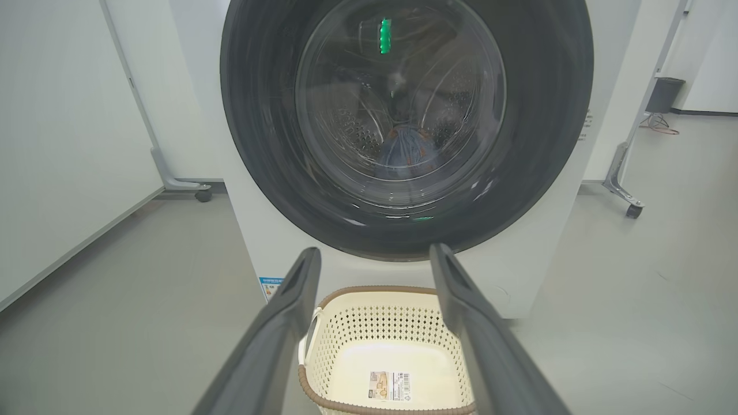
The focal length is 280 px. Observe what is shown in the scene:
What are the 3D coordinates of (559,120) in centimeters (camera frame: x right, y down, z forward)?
(24.6, -13.2, 35.8)

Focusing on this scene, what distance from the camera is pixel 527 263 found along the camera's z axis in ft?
1.728

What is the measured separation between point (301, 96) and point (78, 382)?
702mm

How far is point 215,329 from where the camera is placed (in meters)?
0.636

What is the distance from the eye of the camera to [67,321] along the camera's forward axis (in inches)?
25.19

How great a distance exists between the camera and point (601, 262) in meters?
0.812

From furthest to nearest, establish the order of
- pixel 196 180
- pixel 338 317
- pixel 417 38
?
pixel 196 180, pixel 338 317, pixel 417 38

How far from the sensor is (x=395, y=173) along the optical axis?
0.500 metres

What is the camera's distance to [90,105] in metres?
0.809

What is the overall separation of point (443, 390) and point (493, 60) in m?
0.547

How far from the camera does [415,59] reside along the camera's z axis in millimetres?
400

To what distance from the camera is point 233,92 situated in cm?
37.5

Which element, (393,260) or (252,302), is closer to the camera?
(393,260)

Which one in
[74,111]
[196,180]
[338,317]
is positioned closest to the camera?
[338,317]

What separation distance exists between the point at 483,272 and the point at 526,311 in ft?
0.526

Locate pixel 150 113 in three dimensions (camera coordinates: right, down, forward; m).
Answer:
(-0.824, -0.409, 1.019)

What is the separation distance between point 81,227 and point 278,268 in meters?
0.704

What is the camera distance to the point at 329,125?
1.483ft

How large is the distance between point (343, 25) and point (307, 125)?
147 mm

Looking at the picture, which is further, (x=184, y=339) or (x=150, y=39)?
(x=150, y=39)

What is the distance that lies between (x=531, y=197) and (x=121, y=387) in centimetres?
81.0

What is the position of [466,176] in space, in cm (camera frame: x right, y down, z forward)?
(15.4, -7.3, 44.9)
